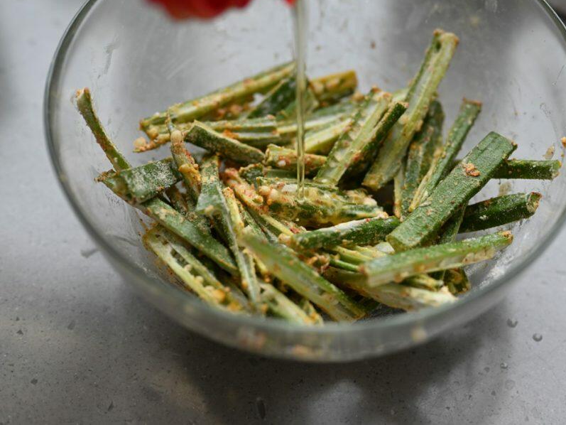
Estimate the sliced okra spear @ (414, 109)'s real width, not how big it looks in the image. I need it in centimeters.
1.0 cm

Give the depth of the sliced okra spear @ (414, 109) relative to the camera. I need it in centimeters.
43.2 cm

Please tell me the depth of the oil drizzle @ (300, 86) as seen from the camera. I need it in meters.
0.379 m

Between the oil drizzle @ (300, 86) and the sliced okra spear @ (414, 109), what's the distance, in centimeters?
6.9 cm

